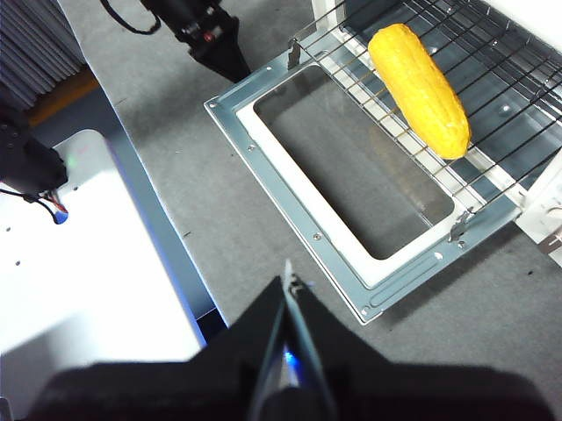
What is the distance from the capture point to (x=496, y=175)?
328mm

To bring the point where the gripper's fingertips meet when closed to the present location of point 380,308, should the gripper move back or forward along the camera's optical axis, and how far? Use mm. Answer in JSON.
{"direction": "forward", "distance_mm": 187}

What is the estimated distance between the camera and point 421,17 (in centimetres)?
44.8

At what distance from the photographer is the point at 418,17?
0.450 m

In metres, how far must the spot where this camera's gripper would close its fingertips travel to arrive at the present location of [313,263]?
0.260

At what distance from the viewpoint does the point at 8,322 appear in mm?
432

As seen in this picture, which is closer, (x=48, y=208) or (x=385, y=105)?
(x=385, y=105)

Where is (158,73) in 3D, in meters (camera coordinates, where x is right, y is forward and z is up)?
(-0.172, 0.527, 0.181)

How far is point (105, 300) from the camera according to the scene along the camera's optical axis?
0.417 meters

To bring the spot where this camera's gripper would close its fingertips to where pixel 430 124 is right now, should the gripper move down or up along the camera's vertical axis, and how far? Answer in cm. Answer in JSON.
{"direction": "up", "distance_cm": 9.1}

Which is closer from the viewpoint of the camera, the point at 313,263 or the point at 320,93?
the point at 313,263

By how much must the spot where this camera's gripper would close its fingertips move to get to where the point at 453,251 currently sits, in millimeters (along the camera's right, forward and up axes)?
(138, 198, -9)

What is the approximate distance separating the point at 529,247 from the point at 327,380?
35.6cm

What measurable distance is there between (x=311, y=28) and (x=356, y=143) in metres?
0.178

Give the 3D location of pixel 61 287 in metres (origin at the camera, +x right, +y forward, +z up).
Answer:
(-0.247, 0.434, -0.085)

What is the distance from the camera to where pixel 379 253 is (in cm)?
38.2

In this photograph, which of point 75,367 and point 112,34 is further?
point 112,34

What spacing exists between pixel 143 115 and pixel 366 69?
28.2 centimetres

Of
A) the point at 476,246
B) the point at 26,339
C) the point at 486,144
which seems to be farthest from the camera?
the point at 26,339

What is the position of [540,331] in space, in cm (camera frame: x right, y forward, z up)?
(21.0, 33.0, -10.2)

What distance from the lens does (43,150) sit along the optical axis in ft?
1.520

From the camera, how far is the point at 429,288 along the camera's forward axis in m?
0.361

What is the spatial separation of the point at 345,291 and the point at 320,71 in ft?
0.913

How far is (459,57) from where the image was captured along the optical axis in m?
0.429

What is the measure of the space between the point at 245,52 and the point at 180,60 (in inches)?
3.53

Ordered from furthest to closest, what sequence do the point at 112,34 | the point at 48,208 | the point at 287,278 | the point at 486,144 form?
the point at 112,34
the point at 48,208
the point at 486,144
the point at 287,278

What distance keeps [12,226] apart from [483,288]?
1.713 feet
